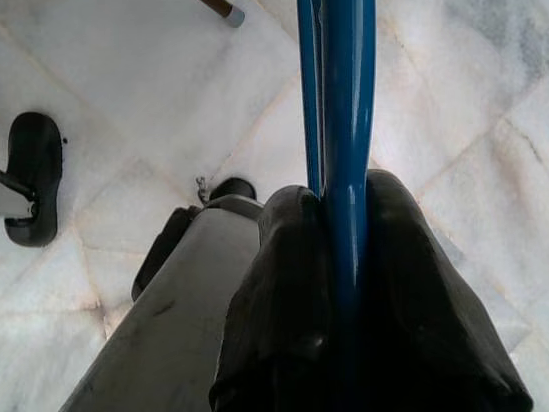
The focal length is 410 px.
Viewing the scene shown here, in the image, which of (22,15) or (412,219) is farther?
(22,15)

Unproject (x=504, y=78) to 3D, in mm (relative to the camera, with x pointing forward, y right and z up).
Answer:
(621, 363, 201)

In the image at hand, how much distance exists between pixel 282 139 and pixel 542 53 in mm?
437

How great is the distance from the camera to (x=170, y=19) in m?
0.57

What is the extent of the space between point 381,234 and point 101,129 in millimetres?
588

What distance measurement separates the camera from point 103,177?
587 millimetres

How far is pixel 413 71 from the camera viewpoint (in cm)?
60.8

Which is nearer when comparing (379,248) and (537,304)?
(379,248)

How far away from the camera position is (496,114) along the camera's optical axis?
627mm

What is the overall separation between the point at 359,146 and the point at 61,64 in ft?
2.04

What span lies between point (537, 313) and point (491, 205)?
207 millimetres

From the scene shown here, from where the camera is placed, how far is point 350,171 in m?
0.07

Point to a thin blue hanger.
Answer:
(345, 65)

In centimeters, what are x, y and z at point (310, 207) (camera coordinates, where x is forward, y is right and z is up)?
(7.6, 0.7, 0.0)

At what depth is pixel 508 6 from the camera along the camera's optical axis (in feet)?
2.00

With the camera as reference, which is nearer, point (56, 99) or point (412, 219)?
point (412, 219)

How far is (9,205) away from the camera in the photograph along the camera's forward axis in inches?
20.50

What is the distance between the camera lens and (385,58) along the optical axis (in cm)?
60.1
